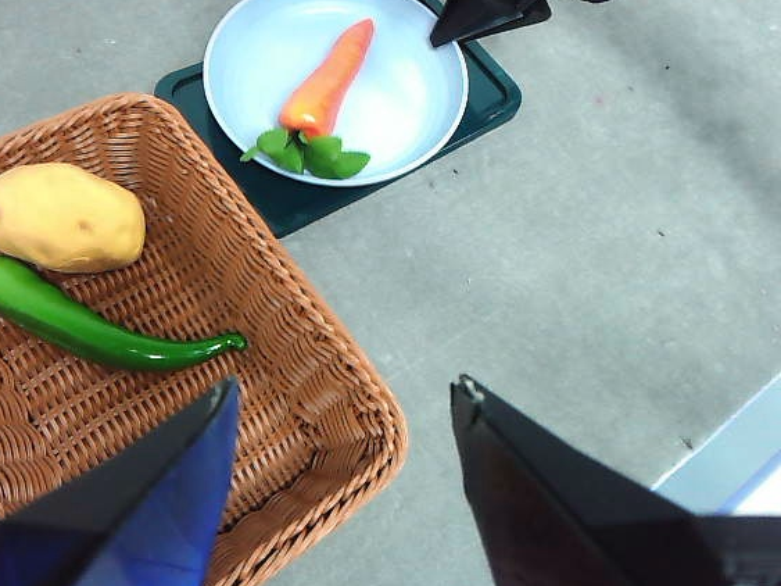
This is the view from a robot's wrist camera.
To push the brown wicker basket at (24,415) off the farther of the photo's left and right edges, which side of it do I poke, right or left?
=> left
If a laser pointer held at the carrot put its dot on the green pepper at (6,283), in which direction across the image was it shining, left or right?
=> left
Drawing a vertical line through the carrot, how many of the green pepper at (6,283) and the carrot lie strictly to its right in the picture: none or one?
=> none
The brown wicker basket at (24,415) would end up on which side, left or right, if the picture were turned through 360°?
=> left
